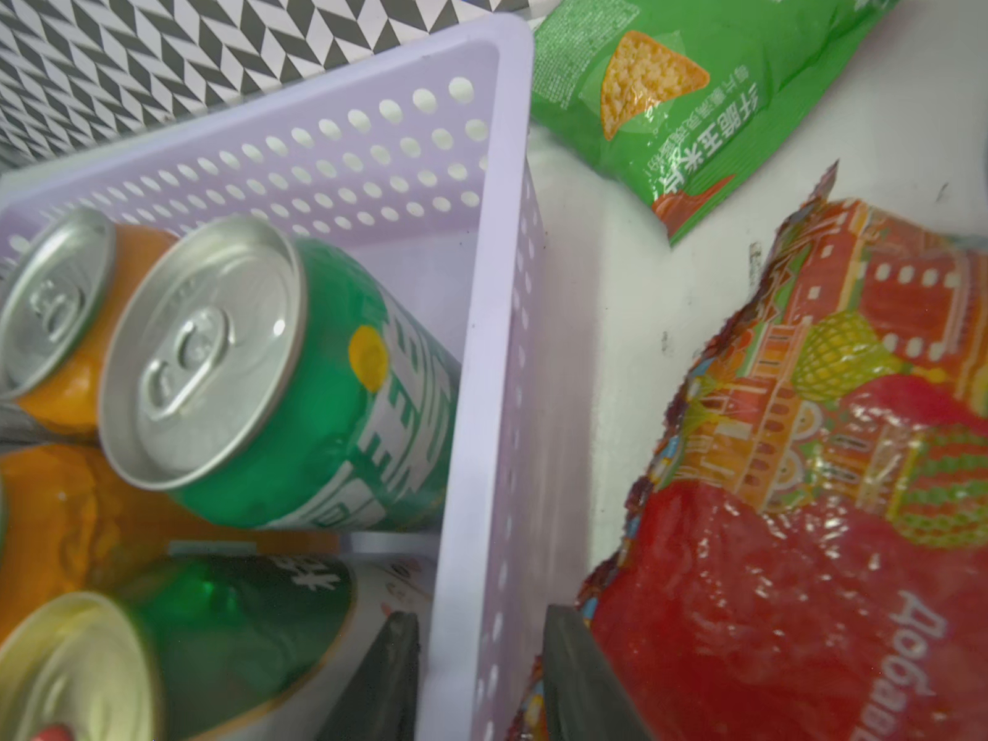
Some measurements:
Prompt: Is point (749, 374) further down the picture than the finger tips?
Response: No.

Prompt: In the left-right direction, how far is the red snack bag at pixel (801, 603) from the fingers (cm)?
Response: Close to 8.0 centimeters right.

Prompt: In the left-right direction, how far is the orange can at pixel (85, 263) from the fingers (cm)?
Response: Close to 10.3 centimeters left.

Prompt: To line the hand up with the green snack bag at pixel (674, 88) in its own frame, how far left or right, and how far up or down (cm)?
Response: It's 8.3 centimeters right and 11.4 centimeters up in the gripper's frame.

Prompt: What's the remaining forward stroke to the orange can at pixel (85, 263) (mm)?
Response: Around 51 millimeters to go.

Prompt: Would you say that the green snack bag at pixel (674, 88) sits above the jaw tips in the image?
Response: Yes.

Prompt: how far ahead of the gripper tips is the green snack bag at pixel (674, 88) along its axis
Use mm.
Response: Looks like 134 millimeters.

